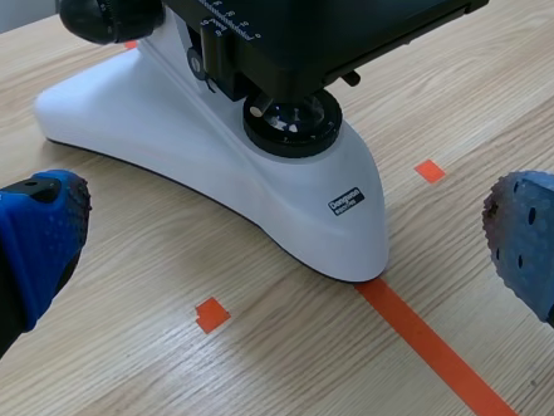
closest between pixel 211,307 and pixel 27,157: Pixel 211,307
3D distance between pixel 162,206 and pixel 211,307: 9.2 cm
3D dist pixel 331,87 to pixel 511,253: 38.2 cm
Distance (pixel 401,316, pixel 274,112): 15.7 cm
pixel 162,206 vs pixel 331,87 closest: Pixel 162,206
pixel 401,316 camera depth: 33.2 cm
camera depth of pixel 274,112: 31.0 cm
